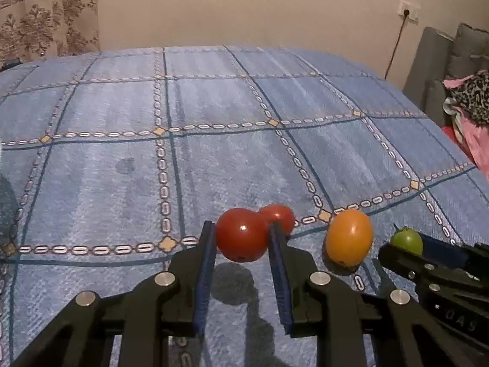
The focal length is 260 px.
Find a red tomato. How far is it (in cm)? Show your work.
Position in the image: (241, 230)
Edges: (241, 208), (241, 261)
Size in the image = 261 - 208 = 53 px
Physical size ~ 2.6 cm
Depth = focal length * physical size / size in the image = 260 * 2.6 / 53 = 12.8 cm
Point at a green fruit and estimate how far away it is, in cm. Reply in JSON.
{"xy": [405, 239], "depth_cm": 16.5}
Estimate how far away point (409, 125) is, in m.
0.34
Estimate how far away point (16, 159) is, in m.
0.19
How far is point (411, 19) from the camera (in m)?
1.08
